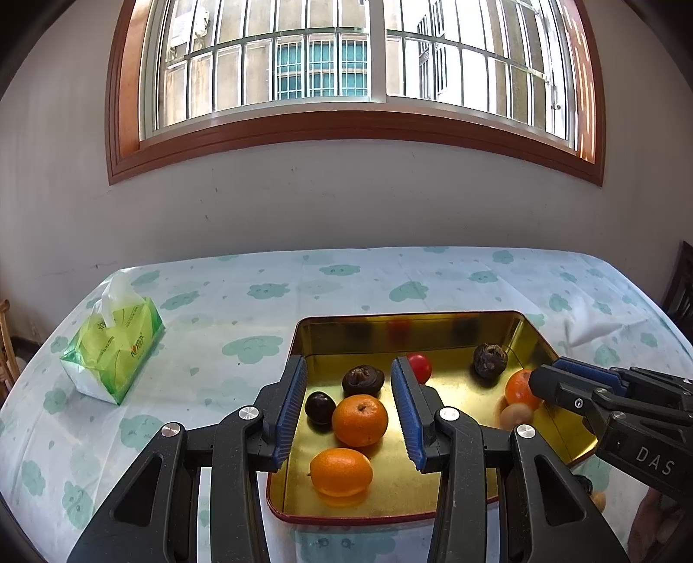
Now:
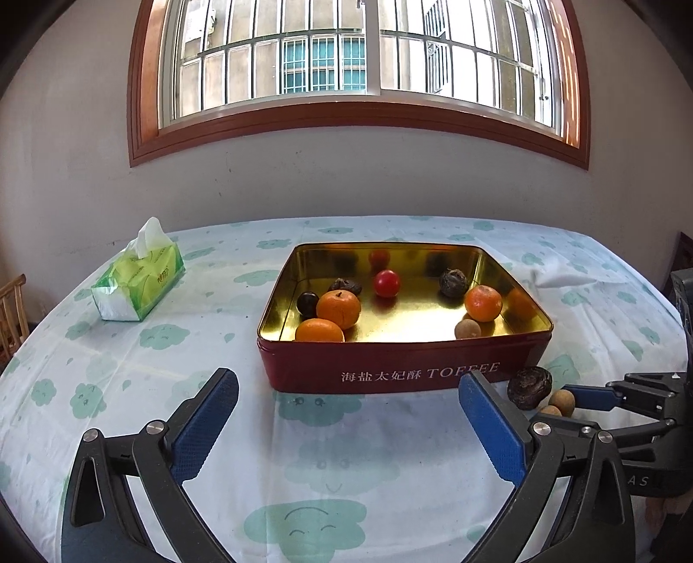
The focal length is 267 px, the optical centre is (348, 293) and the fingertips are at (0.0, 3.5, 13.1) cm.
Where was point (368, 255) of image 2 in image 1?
[386, 324]
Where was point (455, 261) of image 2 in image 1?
[489, 328]
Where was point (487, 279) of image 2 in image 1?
[522, 344]
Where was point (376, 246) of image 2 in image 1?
[395, 316]
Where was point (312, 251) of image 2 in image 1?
[319, 325]
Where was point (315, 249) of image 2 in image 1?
[323, 323]
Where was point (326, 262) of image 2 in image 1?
[336, 334]
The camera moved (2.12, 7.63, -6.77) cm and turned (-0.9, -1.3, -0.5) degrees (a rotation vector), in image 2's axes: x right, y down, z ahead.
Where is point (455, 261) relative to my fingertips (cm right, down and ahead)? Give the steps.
In image 1: (489, 328)
Lens distortion: too large to triangulate
Estimated depth ≈ 32.1 cm
Right of the camera ≈ 13.8 cm
Down from the camera ≈ -4.1 cm
Offset = (right, down, depth) − fingertips = (13.8, -4.1, 32.1) − (0.0, 3.5, 13.1) = (13.8, -7.6, 19.0) cm
Between the fingers? no
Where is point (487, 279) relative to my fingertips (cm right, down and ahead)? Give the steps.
In image 1: (522, 344)
Lens distortion: too large to triangulate
Estimated depth ≈ 29.2 cm
Right of the camera ≈ 16.9 cm
Down from the camera ≈ -1.7 cm
Offset = (right, down, depth) − fingertips = (16.9, -1.7, 29.2) − (0.0, 3.5, 13.1) = (16.9, -5.2, 16.1) cm
Between the fingers? no
